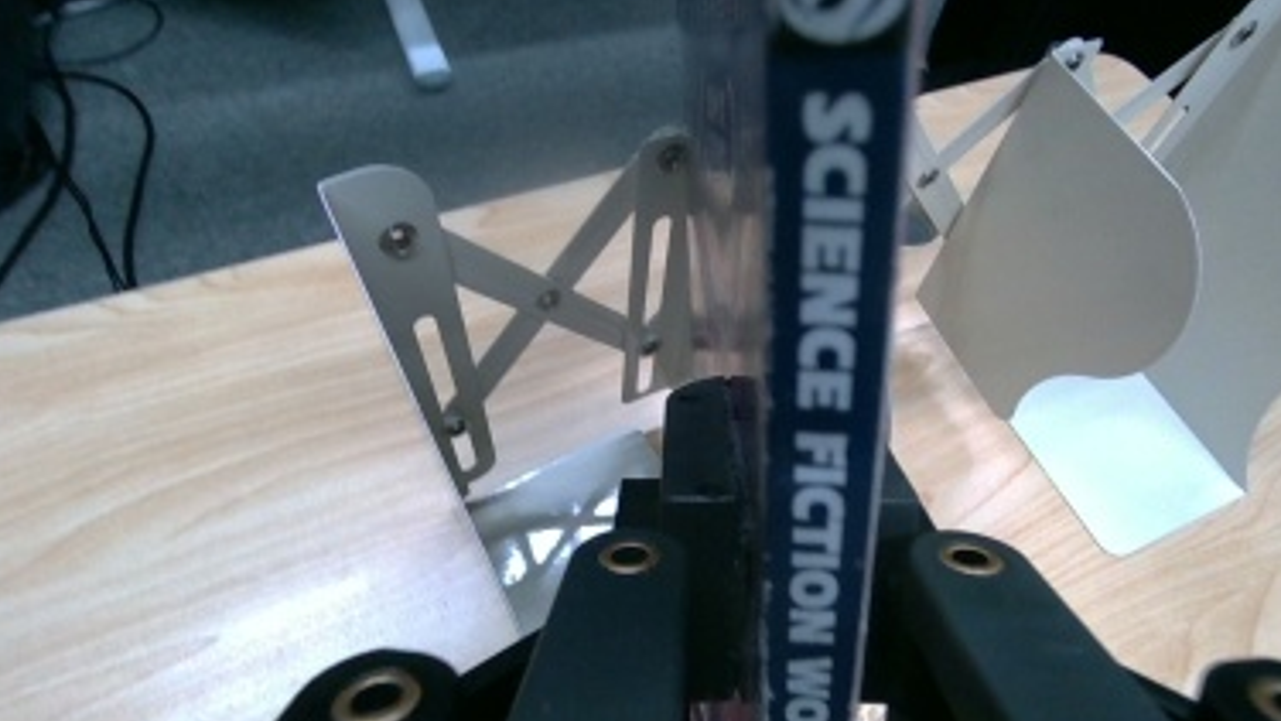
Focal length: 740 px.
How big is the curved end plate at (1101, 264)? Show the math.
Real size ≈ 9.4 cm
Opposite edges: (981, 181), (1147, 363)
Size in pixels = √((1147 − 981)² + (363 − 181)²) = 246 px
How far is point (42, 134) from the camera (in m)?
1.24
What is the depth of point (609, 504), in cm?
30.6
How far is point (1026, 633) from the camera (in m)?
0.06
